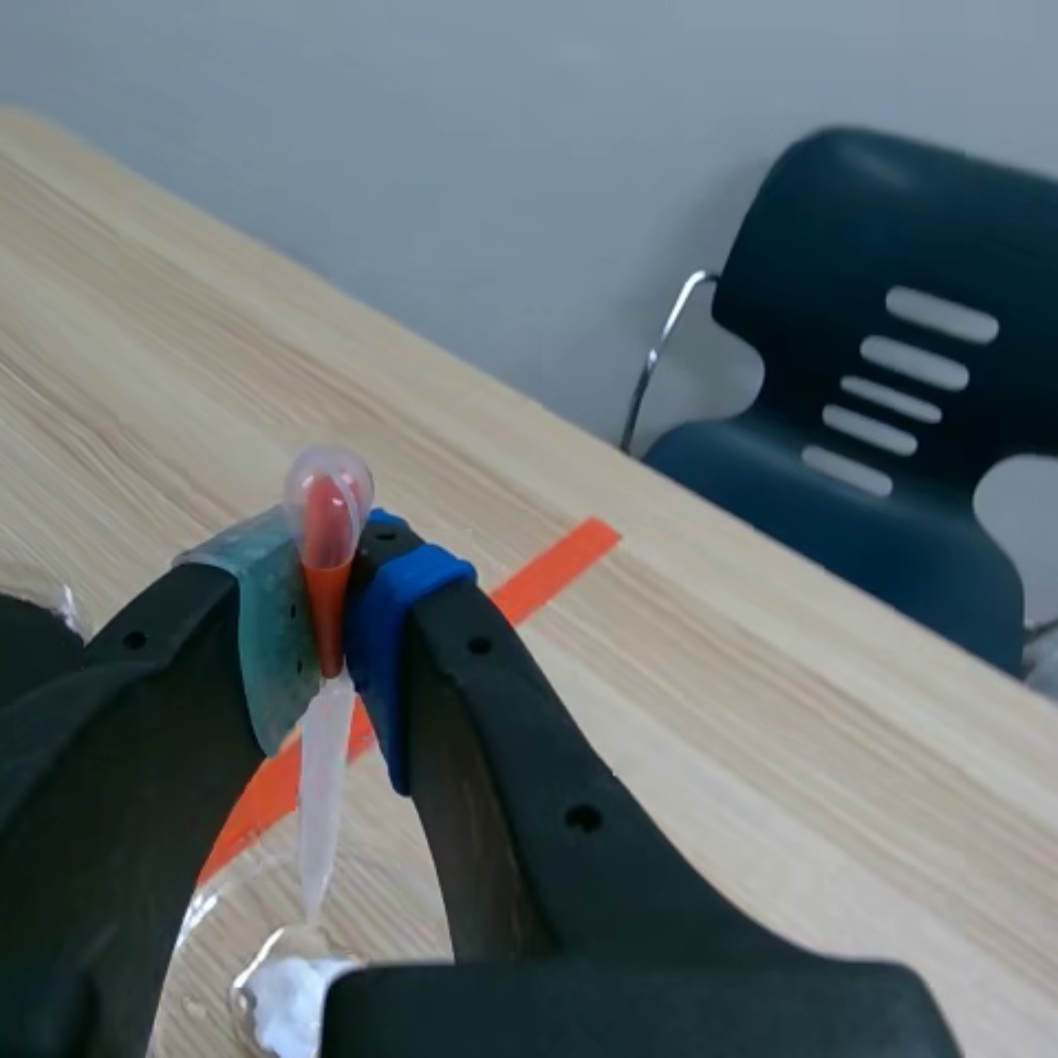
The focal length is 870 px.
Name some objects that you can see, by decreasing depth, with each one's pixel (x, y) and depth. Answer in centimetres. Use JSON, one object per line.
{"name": "clear petri dish", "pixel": [378, 909], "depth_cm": 27.5}
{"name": "white cotton piece", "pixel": [287, 995], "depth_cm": 23.9}

